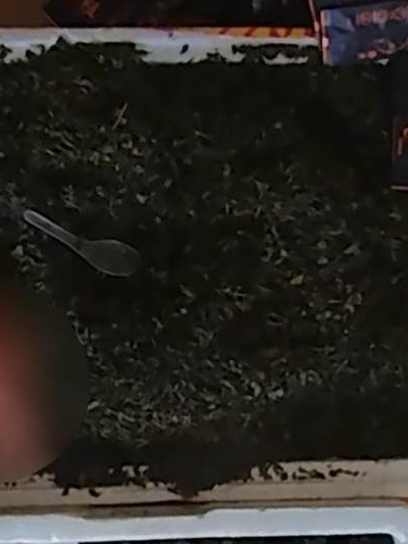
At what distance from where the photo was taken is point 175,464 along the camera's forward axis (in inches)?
24.00

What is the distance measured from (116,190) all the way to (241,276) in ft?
0.484

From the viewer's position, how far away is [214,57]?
68.9 centimetres

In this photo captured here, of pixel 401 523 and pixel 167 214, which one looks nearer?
pixel 401 523

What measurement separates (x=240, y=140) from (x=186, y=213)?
0.084m

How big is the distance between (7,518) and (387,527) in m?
0.308

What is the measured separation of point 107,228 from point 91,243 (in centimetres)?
2.8

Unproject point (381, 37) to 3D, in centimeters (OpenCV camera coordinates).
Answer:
(17.3, -22.8, 68.6)

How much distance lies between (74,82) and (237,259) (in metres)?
0.229

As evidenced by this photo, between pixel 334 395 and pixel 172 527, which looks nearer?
pixel 172 527

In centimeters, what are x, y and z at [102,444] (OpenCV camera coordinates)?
(-9.1, 15.3, 61.2)

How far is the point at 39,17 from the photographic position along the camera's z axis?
2.351 feet

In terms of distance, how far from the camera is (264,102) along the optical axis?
0.671 m

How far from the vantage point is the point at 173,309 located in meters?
0.602

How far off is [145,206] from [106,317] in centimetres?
11.7

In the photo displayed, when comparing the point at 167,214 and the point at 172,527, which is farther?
the point at 167,214

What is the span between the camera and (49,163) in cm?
65.0

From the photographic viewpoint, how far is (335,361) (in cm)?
63.1

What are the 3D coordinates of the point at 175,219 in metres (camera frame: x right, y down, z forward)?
(-0.027, -0.048, 0.646)

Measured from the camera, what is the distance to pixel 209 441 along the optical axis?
0.610 metres

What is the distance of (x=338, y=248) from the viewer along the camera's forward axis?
640 millimetres
